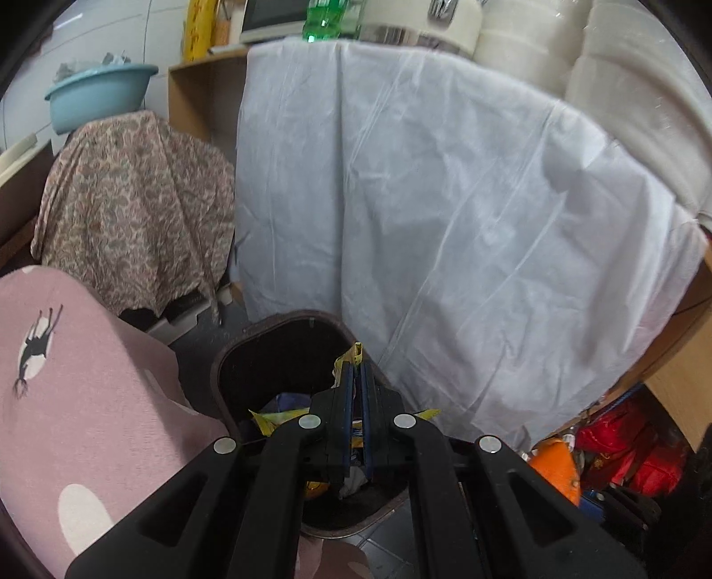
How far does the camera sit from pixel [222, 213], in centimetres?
69.9

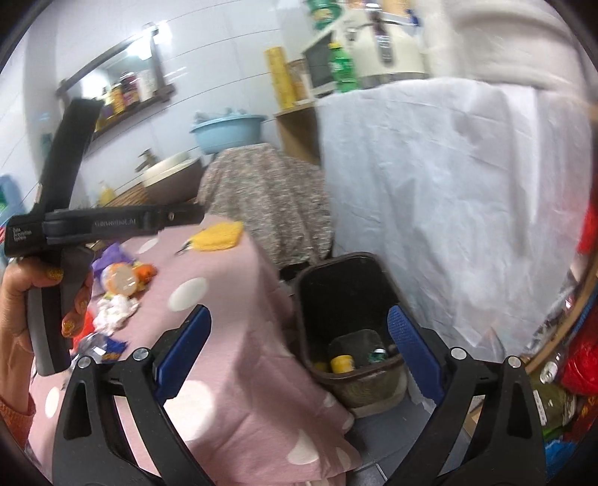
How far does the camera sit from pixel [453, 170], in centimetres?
27.5

